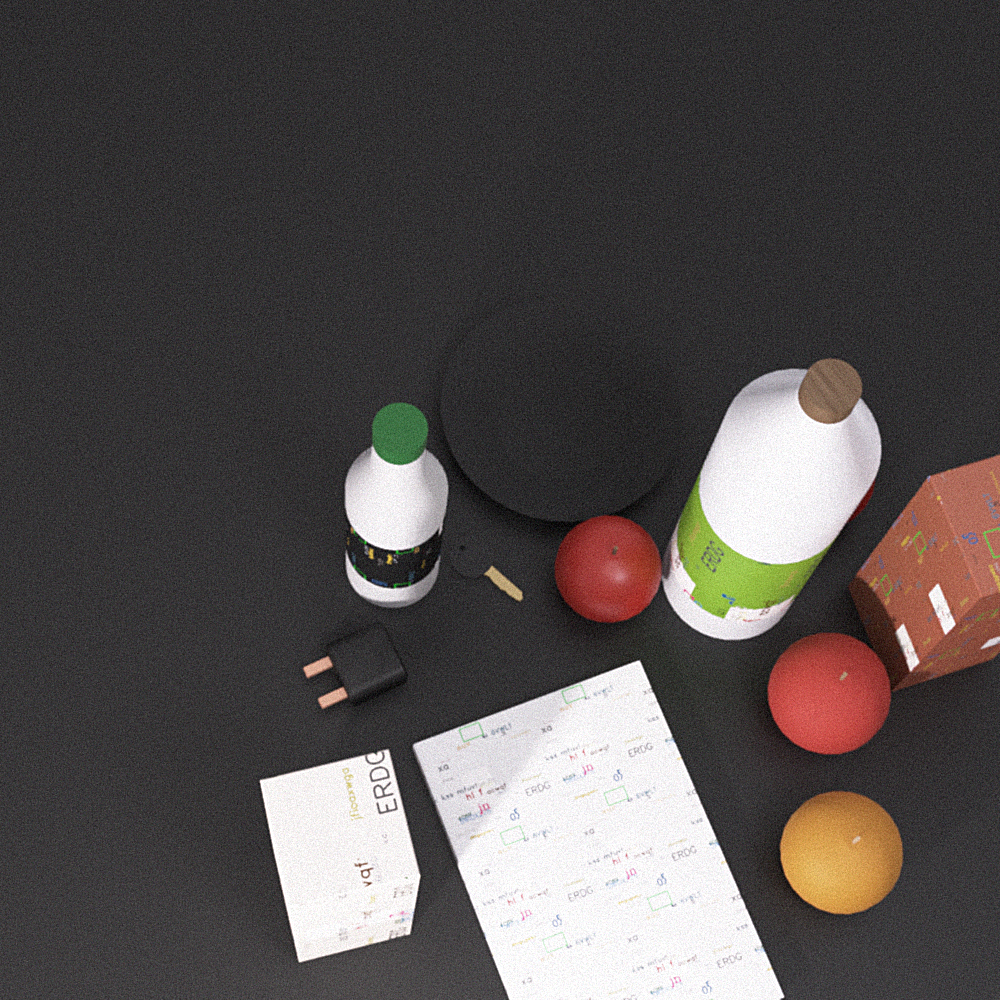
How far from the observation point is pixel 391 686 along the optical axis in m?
1.281

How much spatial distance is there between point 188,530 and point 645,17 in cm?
50.5

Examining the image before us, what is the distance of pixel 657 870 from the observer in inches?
49.39

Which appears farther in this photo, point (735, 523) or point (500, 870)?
point (500, 870)

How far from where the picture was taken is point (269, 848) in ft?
4.121

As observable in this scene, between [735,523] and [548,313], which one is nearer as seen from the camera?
[735,523]

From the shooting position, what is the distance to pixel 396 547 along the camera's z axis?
1203 mm

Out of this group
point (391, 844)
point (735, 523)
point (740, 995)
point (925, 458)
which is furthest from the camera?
point (925, 458)

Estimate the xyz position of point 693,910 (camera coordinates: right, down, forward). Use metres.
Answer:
(0.118, 0.250, 1.248)

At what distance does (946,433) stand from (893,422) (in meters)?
0.037

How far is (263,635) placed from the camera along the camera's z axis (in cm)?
130.3

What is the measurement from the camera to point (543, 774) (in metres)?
1.271

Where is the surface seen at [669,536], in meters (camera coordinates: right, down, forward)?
(0.111, 0.024, 1.344)

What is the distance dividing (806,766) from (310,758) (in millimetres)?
313

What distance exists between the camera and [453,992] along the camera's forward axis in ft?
4.048

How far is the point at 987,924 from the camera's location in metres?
1.270

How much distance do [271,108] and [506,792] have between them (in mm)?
513
